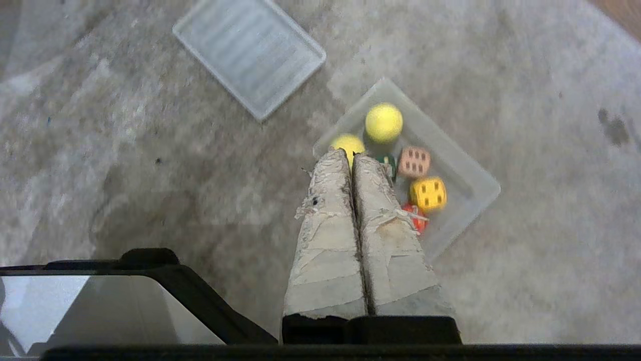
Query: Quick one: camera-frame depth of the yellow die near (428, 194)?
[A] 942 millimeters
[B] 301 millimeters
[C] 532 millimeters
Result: [C]
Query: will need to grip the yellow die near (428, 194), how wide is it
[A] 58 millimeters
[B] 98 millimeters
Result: [A]
